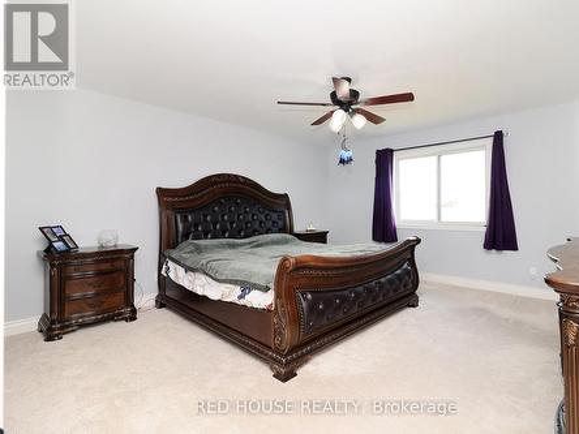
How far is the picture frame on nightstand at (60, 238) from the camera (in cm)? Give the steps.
Edge pixels: (38, 227), (78, 248)
True size ≈ 42.6 cm
Size in the image = sqrt((78 - 38)^2 + (248 - 227)^2) = 45 px
Focal length ≈ 310 px
Depth = focal length * true size / size in the image = 310 * 42.6 / 45 = 293.5 cm
